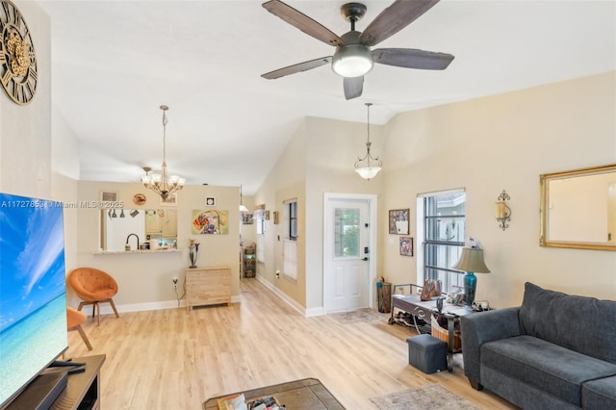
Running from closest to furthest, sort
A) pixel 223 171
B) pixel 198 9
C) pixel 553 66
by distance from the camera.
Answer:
1. pixel 198 9
2. pixel 553 66
3. pixel 223 171

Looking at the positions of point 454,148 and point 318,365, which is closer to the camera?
point 318,365

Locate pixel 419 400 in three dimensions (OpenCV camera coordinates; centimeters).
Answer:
(94, 166, 276)

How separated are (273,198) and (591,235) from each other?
5.34 metres

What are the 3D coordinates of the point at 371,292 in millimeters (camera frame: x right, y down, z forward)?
(1096, 1515, 5668)

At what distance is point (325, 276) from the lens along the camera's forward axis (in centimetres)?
535

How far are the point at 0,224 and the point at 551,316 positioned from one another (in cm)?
387

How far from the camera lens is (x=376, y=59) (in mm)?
2262

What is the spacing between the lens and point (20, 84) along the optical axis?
1938 millimetres

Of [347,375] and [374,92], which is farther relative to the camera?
[374,92]

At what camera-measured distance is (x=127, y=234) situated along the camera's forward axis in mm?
5695

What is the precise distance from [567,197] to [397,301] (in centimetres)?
226

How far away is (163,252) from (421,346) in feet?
14.6

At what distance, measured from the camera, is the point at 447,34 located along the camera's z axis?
258 cm

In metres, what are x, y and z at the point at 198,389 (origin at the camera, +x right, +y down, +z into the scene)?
(-0.99, 1.67, 2.95)

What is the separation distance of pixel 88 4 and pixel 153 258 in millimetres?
4182

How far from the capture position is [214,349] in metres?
3.87

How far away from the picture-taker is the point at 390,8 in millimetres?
1688

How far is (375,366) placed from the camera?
11.3 feet

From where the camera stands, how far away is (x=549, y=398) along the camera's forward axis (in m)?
2.33

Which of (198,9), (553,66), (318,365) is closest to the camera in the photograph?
(198,9)

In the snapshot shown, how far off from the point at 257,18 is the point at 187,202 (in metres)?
4.09

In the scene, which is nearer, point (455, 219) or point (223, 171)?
point (455, 219)
